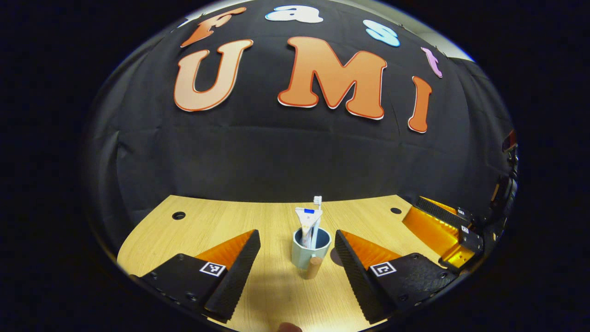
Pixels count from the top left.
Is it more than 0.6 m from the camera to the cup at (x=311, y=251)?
nope
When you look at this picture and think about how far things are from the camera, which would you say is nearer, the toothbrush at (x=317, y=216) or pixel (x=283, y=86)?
Pretty sure it's the toothbrush at (x=317, y=216).
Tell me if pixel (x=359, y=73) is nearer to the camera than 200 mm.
nope
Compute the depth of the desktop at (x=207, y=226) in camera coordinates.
Roughly 40.6 cm.
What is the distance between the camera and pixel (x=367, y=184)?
It's 59.6 cm away.
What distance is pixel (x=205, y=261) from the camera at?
Depth: 6.9 cm.
